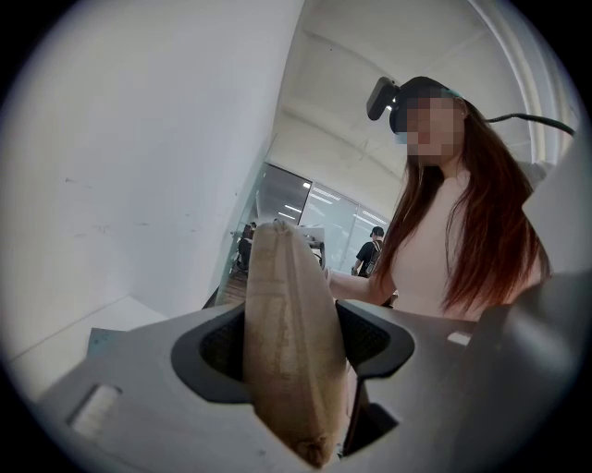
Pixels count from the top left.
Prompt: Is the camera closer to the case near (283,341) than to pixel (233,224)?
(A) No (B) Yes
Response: B

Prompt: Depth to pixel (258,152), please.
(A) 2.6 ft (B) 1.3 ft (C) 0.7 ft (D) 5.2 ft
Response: D

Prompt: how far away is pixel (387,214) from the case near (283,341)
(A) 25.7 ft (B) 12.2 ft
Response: B

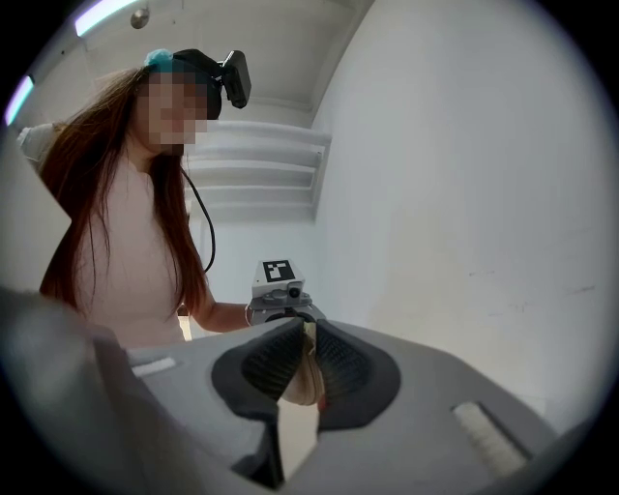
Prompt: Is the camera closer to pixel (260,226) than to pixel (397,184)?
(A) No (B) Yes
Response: A

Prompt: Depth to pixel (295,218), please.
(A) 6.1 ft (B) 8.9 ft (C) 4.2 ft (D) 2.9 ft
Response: C

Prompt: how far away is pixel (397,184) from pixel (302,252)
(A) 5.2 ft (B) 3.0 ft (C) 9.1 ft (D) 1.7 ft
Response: B

